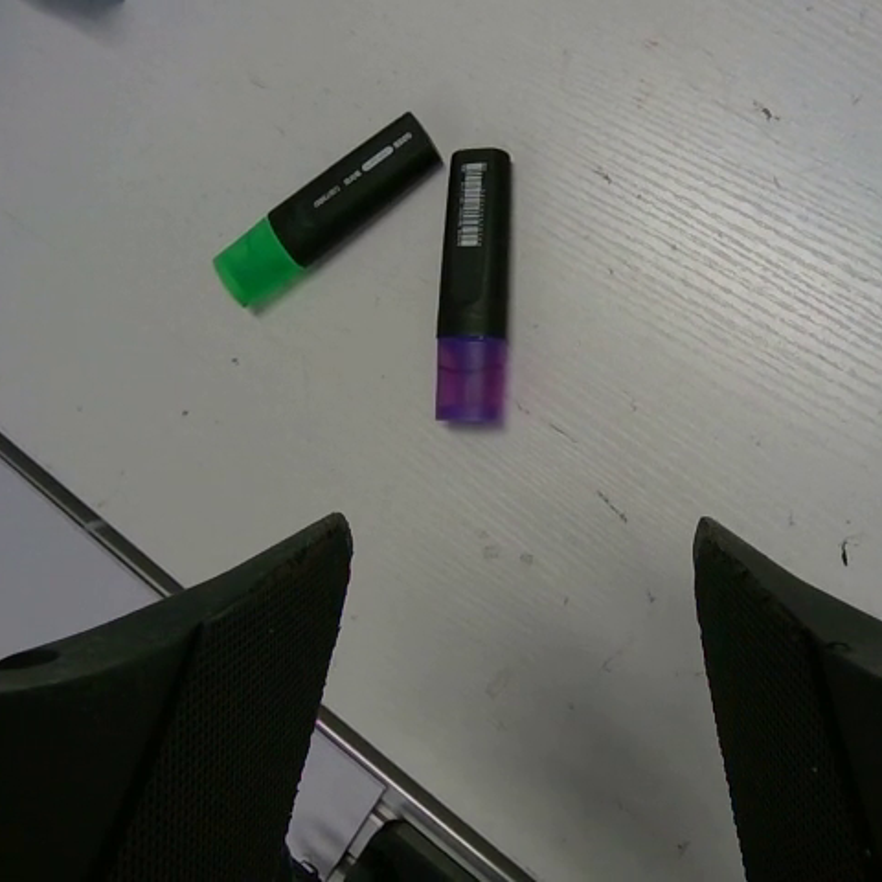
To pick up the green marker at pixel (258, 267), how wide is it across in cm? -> 2.5 cm
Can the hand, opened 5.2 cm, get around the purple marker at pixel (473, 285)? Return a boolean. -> true
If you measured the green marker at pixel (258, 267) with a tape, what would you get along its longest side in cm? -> 10.3 cm
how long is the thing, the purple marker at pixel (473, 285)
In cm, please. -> 10.4 cm
